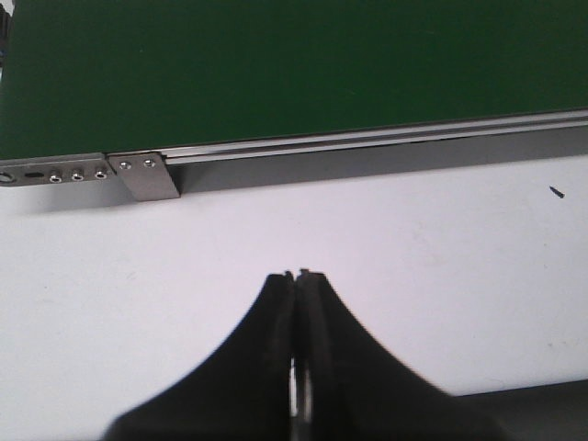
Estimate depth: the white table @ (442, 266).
33.7cm

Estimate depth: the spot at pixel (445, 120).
31.0cm

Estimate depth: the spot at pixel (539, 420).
29.5cm

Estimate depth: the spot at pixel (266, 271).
33.4cm

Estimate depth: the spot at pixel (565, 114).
31.5cm

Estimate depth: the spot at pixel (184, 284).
32.8cm

